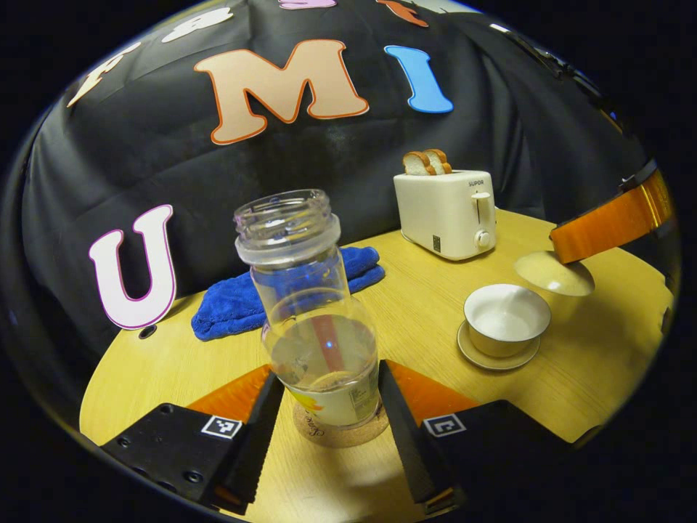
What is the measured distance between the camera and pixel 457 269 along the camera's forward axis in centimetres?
34.1

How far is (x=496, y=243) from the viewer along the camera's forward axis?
0.401 metres

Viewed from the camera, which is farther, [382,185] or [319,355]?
[382,185]

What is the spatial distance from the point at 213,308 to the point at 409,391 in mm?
316

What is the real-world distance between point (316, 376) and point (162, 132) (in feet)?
1.837

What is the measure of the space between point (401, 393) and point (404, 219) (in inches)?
16.34

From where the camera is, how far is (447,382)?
0.534 feet

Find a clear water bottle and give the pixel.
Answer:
(317, 341)

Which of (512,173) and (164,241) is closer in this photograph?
(164,241)

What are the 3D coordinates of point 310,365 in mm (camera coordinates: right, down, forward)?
(-16, 53, 94)

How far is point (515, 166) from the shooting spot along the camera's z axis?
0.527m

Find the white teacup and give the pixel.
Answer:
[506, 323]

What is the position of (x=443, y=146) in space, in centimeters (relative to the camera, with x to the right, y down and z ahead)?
(24.6, -32.8, 48.4)

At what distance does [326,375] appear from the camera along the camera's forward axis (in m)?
0.094

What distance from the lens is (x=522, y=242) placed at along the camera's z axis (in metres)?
0.381

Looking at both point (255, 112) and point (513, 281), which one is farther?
point (255, 112)

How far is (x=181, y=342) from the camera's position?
0.279 metres

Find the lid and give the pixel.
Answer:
[553, 272]

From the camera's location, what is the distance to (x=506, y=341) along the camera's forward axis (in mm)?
136

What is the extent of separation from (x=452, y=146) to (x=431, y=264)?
0.382 metres

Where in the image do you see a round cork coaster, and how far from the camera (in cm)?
[339,436], 12.9 cm
